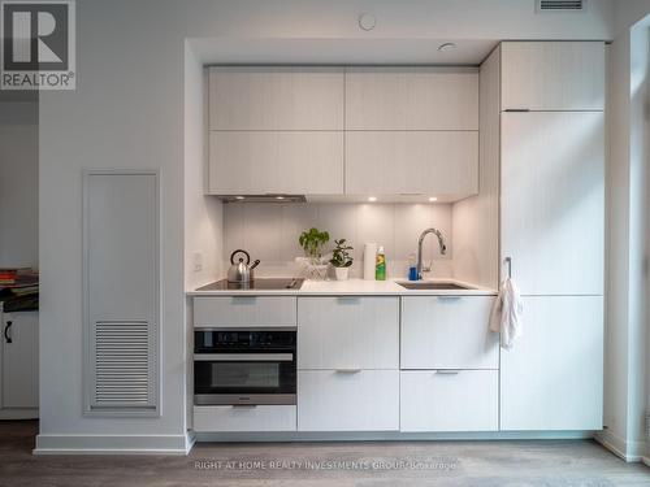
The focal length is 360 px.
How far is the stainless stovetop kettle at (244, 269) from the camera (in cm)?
240.4
